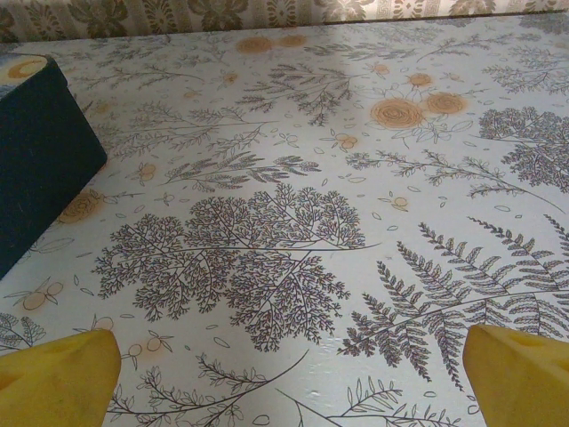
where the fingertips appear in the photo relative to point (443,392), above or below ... Above.
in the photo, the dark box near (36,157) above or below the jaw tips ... Above.
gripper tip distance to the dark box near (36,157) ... 19.7 centimetres.
